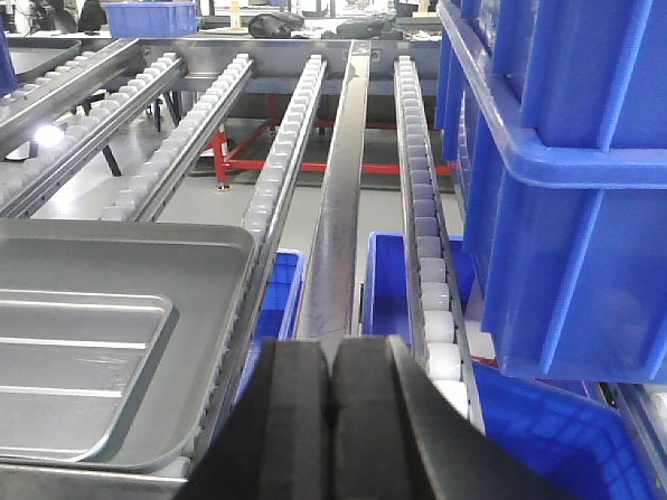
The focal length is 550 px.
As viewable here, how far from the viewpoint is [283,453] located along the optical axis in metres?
0.079

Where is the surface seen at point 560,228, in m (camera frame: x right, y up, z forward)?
(0.128, 0.012, 0.316)

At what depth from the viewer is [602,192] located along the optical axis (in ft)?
0.952

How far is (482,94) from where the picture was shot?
1.259ft

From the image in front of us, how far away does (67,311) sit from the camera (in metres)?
0.433

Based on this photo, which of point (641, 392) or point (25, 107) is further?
point (25, 107)

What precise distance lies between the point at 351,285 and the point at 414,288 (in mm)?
77

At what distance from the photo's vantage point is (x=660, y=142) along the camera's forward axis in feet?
0.923

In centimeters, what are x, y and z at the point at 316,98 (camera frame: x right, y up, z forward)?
(-3.1, 27.2, 98.0)

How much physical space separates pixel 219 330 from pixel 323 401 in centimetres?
32.8

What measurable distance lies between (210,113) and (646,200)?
0.758 meters

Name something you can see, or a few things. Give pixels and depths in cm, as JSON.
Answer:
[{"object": "silver tray", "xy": [77, 333], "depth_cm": 40.8}]

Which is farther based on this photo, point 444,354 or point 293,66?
point 293,66

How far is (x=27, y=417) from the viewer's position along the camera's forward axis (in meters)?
0.339

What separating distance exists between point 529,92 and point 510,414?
2.407 ft

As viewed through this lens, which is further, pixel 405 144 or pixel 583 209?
pixel 405 144

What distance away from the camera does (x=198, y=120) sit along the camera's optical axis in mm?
885

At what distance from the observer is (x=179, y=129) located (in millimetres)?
828
